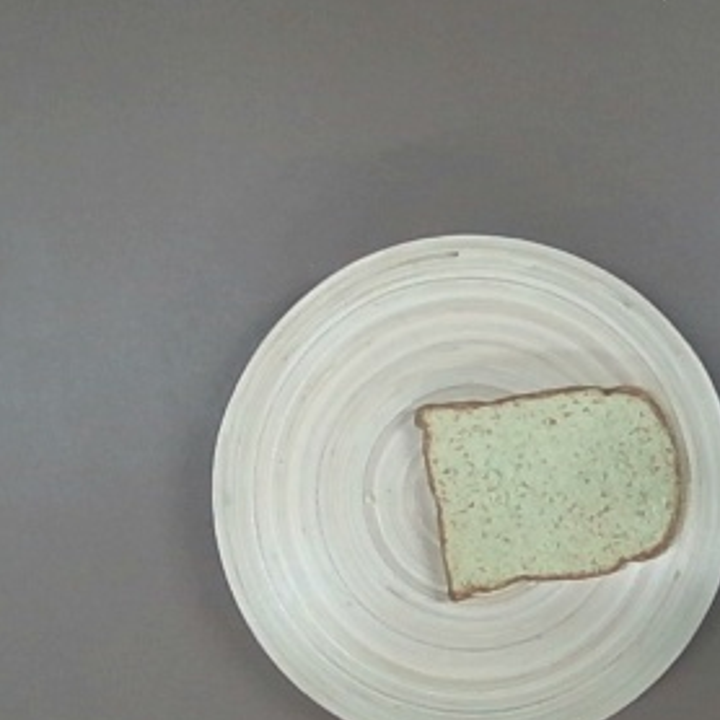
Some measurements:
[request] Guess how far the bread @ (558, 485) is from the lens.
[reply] 585 mm
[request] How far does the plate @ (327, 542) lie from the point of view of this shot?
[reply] 608 mm
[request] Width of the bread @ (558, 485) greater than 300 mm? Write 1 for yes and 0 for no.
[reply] 0
